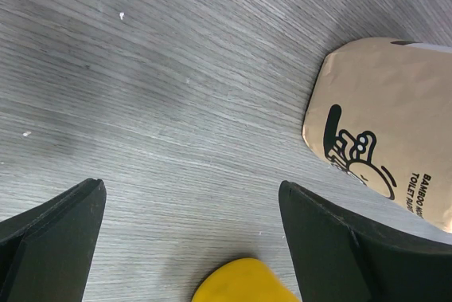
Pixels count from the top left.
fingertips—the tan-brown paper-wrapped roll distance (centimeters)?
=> approx. 12.4cm
